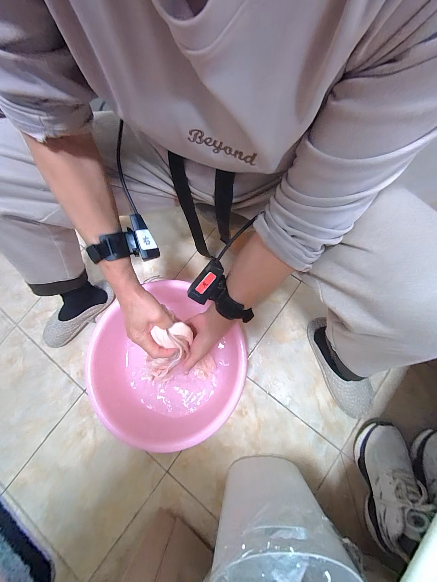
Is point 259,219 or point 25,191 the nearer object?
point 259,219

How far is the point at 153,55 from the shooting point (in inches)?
6.15

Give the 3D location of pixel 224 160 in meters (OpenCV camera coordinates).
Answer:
(0.006, -0.135, 0.230)

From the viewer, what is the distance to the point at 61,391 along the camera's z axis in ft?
1.961

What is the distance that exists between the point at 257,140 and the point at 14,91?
0.224 metres

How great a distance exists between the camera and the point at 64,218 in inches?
14.27

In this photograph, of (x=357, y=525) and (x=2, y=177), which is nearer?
(x=2, y=177)

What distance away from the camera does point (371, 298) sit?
8.56 inches

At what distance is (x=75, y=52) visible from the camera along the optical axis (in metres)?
0.168

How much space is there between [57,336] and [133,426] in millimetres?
314

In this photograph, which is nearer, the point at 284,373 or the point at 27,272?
the point at 27,272

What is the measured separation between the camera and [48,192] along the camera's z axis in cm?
33.7

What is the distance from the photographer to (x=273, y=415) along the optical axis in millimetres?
546

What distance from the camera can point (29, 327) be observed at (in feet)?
2.089

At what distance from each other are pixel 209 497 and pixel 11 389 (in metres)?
0.597

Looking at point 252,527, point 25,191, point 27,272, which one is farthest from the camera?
point 27,272

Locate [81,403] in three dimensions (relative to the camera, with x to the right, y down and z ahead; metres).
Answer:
(-0.364, 0.300, 0.591)

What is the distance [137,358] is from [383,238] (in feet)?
1.903

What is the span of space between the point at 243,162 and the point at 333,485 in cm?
66.7

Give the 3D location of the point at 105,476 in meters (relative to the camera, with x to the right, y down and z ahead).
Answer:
(-0.273, 0.446, 0.533)

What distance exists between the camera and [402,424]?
49.7 cm

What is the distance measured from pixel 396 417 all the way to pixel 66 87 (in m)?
0.782

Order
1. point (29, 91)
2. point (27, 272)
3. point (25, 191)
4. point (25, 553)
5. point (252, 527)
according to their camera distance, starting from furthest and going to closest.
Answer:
point (25, 553) > point (27, 272) > point (25, 191) > point (252, 527) > point (29, 91)
